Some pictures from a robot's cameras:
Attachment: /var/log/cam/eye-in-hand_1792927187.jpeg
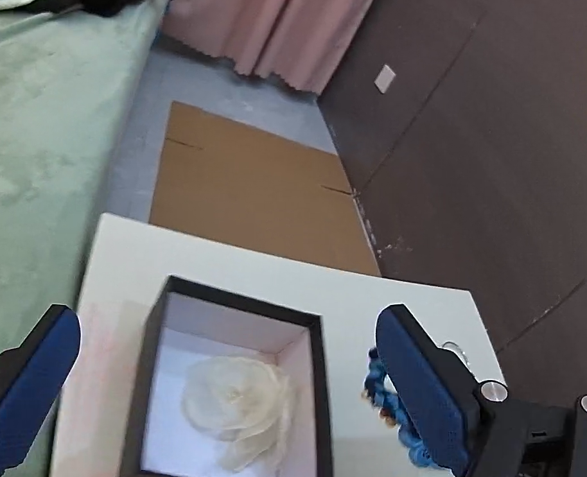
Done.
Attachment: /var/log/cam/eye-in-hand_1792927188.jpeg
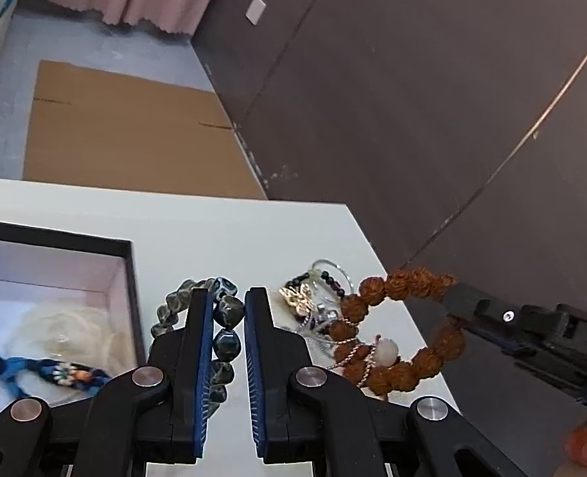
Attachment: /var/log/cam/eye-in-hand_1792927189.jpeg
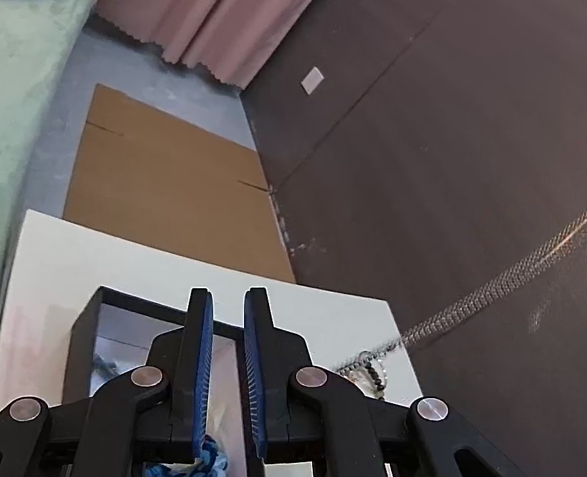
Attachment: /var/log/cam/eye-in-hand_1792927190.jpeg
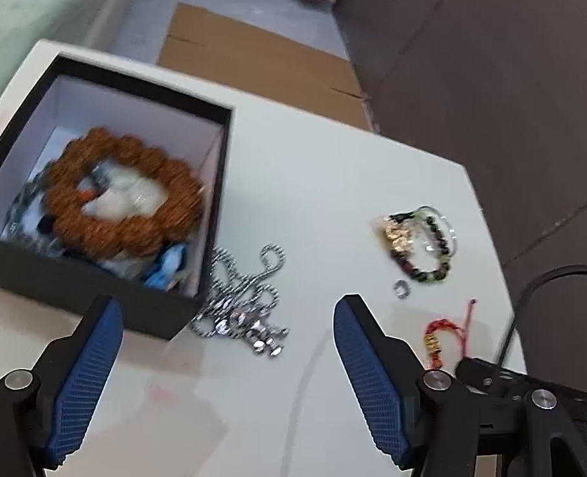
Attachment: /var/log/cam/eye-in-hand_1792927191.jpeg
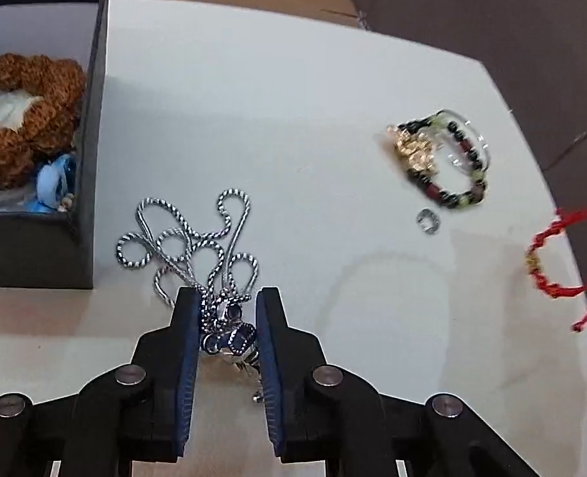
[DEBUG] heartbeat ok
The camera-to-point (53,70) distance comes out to 130 millimeters.
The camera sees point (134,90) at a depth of 173 millimeters.
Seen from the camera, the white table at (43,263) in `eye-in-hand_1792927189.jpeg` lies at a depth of 235 millimeters.
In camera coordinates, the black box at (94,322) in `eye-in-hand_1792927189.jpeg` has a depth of 182 millimeters.
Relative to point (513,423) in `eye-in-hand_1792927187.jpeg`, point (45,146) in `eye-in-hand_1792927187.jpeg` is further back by 236 millimeters.
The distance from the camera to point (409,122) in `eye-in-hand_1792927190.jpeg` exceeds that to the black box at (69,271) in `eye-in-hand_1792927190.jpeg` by 924 millimeters.
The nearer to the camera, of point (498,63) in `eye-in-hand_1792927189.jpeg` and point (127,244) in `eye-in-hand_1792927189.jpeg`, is point (127,244) in `eye-in-hand_1792927189.jpeg`.
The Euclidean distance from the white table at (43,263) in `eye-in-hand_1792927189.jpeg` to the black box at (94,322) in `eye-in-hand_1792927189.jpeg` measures 92 millimeters.
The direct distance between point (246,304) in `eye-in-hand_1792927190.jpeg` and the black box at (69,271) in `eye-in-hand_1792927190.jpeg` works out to 109 millimeters.
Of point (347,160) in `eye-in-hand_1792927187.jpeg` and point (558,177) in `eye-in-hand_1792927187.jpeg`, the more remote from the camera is point (347,160) in `eye-in-hand_1792927187.jpeg`.
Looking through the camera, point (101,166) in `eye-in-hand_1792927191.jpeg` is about 151 millimeters away.
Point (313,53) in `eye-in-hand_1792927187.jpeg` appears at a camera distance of 1550 millimeters.
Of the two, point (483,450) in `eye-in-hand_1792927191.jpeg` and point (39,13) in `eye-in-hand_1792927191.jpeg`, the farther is point (39,13) in `eye-in-hand_1792927191.jpeg`.
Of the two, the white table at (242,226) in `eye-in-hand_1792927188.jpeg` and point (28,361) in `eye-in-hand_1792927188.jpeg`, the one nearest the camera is point (28,361) in `eye-in-hand_1792927188.jpeg`.
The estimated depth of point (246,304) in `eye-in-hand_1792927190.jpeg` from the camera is 219 millimeters.
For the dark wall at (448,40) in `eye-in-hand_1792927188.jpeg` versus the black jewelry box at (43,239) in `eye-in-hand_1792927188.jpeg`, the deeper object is the dark wall.
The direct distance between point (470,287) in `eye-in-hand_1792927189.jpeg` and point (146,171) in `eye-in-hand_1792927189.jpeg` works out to 883 millimeters.
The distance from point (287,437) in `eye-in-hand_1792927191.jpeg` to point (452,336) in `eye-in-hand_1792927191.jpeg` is 135 millimeters.
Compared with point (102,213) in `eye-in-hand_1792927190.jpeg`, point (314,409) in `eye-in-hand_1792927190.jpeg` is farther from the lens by 37 millimeters.
